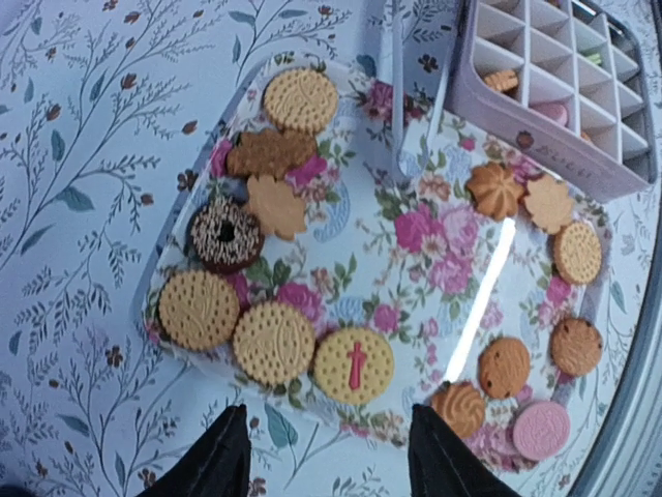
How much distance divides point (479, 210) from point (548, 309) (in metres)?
0.09

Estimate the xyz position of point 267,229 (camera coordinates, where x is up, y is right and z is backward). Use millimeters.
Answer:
(8, -33, -188)

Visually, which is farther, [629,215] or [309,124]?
[629,215]

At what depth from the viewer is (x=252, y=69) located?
23.0 cm

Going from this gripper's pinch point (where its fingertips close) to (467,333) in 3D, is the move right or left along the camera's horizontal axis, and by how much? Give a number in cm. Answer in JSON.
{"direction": "right", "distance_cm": 9.0}

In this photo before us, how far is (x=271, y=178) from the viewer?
0.20m

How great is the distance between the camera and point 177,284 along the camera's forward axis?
0.633 feet

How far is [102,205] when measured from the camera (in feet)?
0.69

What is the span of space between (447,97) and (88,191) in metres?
0.26

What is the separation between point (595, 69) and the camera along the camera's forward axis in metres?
0.20

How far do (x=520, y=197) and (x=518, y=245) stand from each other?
0.113ft

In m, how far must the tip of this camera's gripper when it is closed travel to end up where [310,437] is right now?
0.13

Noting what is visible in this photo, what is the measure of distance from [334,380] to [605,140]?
0.864ft

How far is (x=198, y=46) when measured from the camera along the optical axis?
0.23 m

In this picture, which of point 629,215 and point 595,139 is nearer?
point 595,139

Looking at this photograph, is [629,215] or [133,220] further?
[629,215]

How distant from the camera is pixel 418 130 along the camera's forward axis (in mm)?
229

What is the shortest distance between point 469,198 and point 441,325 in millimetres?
87

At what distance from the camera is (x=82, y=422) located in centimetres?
18.7

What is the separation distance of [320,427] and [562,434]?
0.17 m

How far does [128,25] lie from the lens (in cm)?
23.0

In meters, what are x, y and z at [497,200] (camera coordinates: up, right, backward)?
(0.029, 0.113, -0.216)

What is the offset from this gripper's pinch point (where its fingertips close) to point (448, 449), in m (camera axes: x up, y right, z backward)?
(0.006, 0.027, 0.027)

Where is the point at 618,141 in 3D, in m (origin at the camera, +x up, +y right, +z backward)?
(0.076, 0.215, -0.192)

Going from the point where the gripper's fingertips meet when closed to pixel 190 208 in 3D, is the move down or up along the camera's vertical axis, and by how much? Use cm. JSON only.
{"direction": "up", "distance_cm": 7.3}
